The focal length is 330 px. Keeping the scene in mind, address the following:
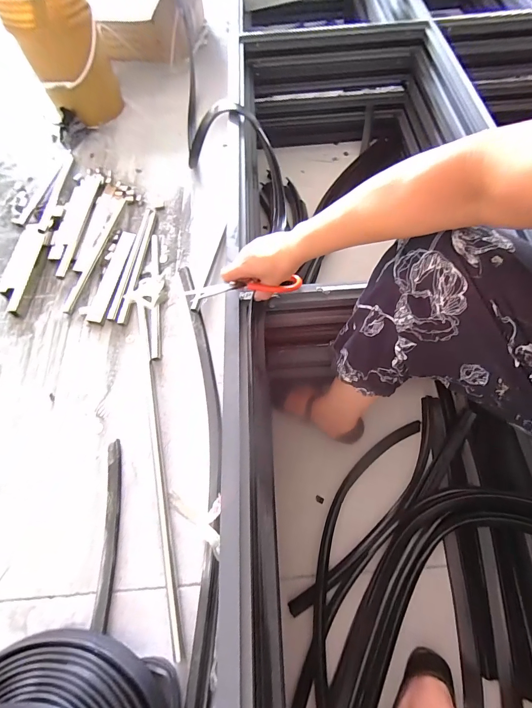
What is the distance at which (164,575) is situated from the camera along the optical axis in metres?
0.651

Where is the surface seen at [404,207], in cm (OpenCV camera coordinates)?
(13.4, -14.0, 31.2)

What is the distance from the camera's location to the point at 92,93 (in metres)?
1.298

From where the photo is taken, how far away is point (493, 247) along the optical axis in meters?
0.311

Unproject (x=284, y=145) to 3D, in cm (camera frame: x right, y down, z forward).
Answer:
(7.5, -80.0, 127.4)

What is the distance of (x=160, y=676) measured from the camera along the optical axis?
0.552 metres

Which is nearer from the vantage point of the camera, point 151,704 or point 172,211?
point 151,704

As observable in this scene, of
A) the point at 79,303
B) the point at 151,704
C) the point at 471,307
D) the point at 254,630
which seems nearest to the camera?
the point at 471,307

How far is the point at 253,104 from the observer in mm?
1137

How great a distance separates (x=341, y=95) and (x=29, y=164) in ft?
3.840

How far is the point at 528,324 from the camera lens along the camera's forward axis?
1.000 feet

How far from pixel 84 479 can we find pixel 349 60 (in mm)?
1436

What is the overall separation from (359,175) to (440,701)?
1.347 m

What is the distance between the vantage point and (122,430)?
775 millimetres

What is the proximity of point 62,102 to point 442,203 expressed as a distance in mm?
1574

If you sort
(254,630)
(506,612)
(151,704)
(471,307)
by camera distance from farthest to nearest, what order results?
(506,612) → (151,704) → (254,630) → (471,307)

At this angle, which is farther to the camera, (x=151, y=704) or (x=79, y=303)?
(x=79, y=303)

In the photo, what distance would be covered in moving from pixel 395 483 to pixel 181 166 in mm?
1256

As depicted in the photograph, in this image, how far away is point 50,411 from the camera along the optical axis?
83.2 centimetres

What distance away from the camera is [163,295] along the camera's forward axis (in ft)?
3.154

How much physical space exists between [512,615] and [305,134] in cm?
149.5

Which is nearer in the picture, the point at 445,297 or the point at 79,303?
the point at 445,297

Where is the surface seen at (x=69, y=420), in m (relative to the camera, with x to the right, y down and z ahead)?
(-0.477, 0.164, 0.817)
